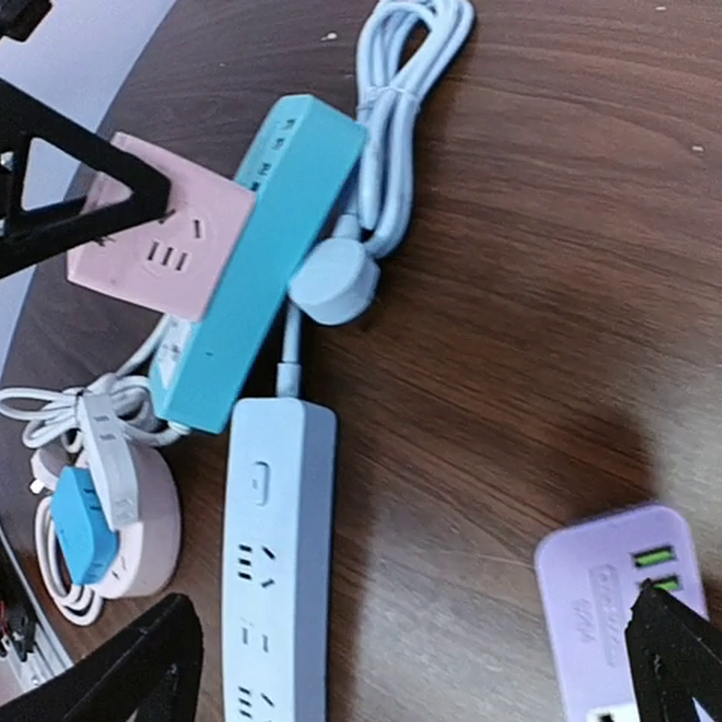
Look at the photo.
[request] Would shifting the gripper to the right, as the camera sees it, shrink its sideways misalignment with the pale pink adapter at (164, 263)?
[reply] No.
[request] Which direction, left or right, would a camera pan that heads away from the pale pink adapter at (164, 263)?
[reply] Right.
